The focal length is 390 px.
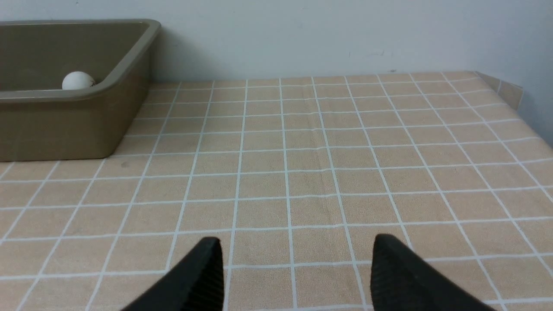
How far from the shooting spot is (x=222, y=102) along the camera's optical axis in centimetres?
52.3

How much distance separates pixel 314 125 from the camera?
472mm

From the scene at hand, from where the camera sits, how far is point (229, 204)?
0.359 m

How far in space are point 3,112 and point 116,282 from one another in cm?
20.1

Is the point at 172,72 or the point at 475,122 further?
the point at 172,72

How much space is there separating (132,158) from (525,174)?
40.1 cm

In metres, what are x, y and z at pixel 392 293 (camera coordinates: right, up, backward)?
(0.027, -0.033, -0.098)

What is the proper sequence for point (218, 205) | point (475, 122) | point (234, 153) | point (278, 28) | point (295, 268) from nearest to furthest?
1. point (295, 268)
2. point (218, 205)
3. point (234, 153)
4. point (475, 122)
5. point (278, 28)

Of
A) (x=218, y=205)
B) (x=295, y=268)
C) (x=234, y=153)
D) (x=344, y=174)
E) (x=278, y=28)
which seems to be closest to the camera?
(x=295, y=268)

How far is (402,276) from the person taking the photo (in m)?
0.091

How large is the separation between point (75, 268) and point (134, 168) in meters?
0.126

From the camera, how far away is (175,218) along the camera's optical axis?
34.6 centimetres

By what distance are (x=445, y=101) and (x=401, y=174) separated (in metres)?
0.182

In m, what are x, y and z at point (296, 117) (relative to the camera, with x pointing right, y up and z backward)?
(0.014, 0.056, -0.486)

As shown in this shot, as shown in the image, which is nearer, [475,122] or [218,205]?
[218,205]

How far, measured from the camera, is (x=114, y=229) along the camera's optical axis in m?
0.336

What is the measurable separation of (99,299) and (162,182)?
13.3 centimetres

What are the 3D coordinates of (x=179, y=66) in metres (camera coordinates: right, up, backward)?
(-0.152, 0.139, -0.568)

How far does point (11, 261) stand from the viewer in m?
0.309

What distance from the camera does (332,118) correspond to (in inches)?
19.01

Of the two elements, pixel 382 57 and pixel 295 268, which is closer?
pixel 295 268

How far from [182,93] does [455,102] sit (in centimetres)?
36.6

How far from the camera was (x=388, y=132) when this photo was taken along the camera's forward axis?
0.454 meters
